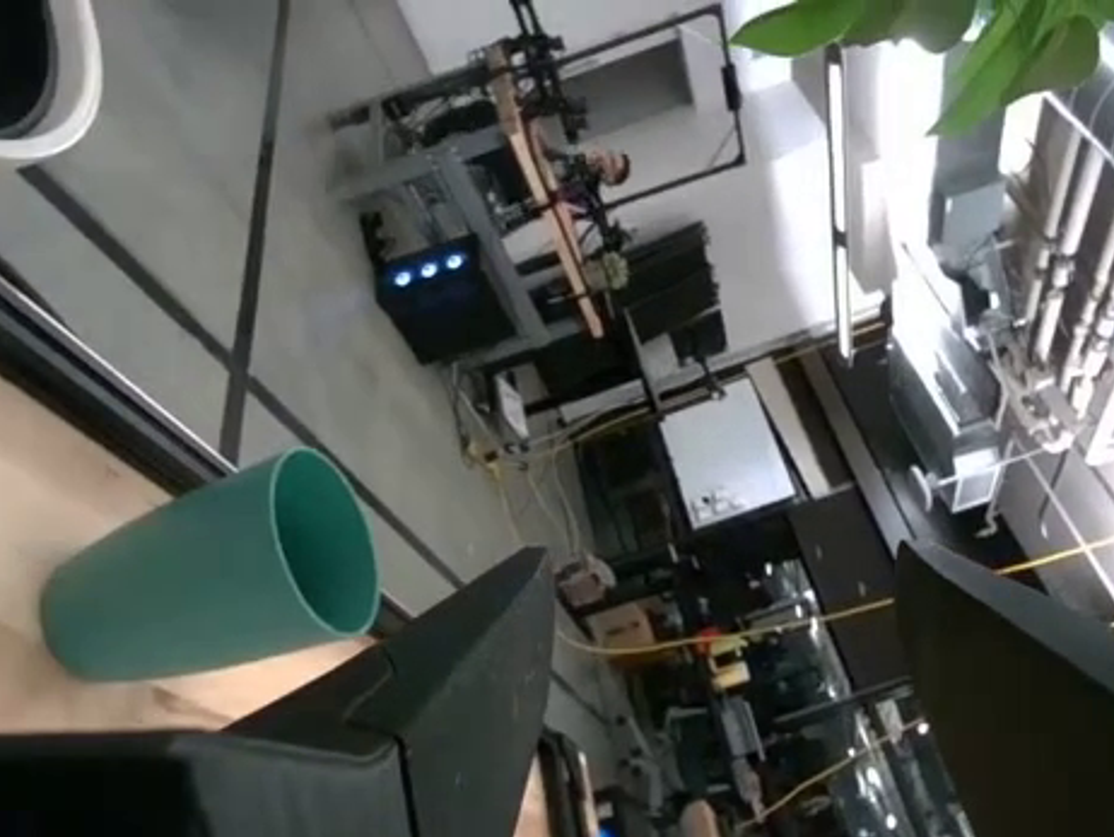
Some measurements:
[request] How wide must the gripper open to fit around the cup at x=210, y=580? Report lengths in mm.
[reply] I'd put it at 67 millimeters.
